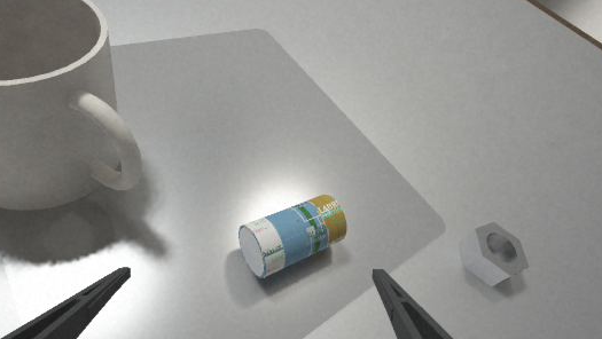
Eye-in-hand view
The actual distance between point (467,54) and the nut @ (485,260) is close to 14.0 inches.
A string stretched from the battery @ (291,235) to the mug @ (25,118) would measure 5.6 inches.
Of the two, point (467,54) and the nut @ (485,260), the one nearest the camera is the nut @ (485,260).
The mug @ (25,118) lies at roughly 6.4 inches from the camera.
The distance between the camera and the battery @ (291,235) comes out to 8.3 inches.
Relative to the camera, point (427,29) sits at a depth of 20.7 inches.
Point (403,162) and point (201,257) differ in depth, and the closer of them is point (201,257).
Measured in 3D, the distance from point (427,29) to point (483,112) is 6.9 inches.
